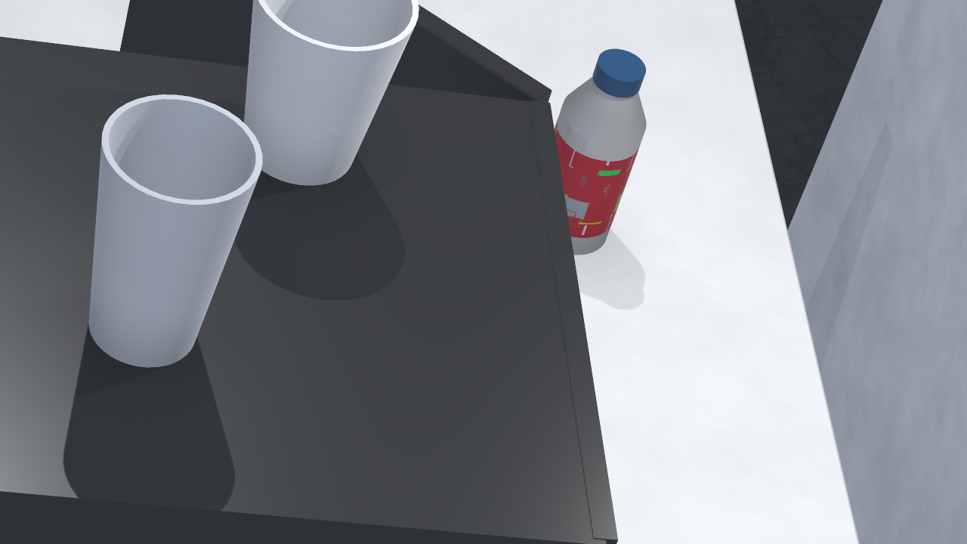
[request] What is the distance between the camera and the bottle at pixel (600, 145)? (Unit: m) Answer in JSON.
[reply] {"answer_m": 1.84}
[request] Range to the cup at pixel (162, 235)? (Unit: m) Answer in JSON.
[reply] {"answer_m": 1.30}
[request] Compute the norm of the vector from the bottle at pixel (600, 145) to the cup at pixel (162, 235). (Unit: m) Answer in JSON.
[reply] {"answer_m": 0.58}
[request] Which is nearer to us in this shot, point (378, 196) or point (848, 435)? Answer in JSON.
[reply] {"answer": "point (378, 196)"}
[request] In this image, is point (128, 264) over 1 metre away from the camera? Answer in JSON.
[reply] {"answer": true}
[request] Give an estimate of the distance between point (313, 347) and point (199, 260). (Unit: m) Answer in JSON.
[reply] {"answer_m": 0.10}
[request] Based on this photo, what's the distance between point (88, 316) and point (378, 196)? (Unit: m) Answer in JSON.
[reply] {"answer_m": 0.17}
